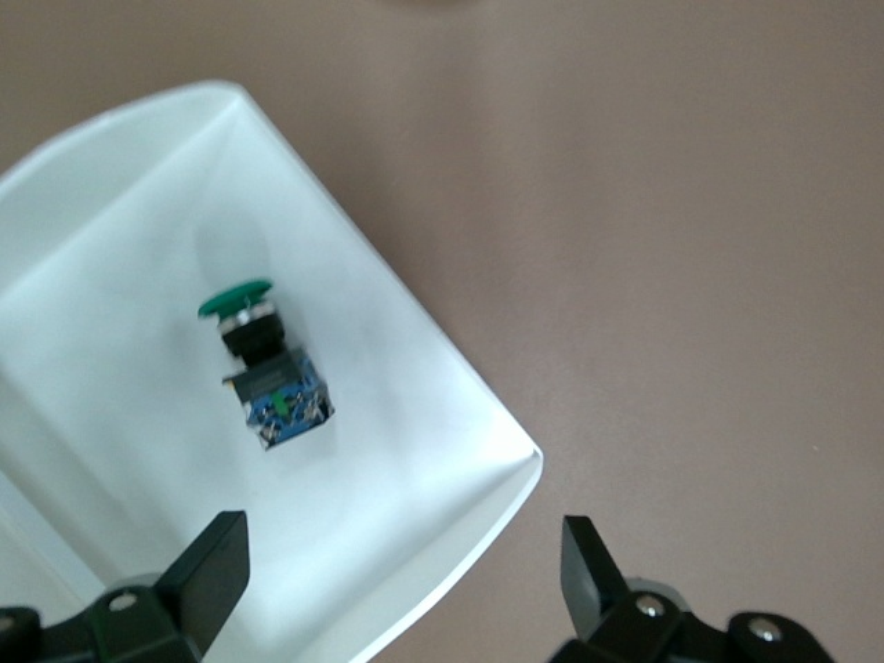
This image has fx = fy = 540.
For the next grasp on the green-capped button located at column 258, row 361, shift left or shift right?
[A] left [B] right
[A] left
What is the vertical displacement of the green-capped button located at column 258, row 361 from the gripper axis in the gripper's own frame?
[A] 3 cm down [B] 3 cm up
[B] 3 cm up
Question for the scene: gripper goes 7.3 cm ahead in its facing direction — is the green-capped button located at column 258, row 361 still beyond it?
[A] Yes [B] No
[A] Yes
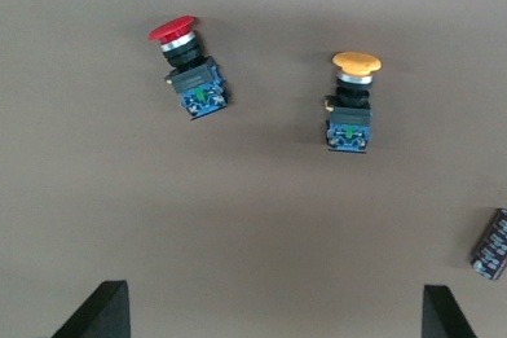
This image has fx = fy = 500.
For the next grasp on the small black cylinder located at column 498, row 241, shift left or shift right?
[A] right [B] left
[A] right
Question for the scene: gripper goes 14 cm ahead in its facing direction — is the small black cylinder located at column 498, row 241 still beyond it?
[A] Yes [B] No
[A] Yes
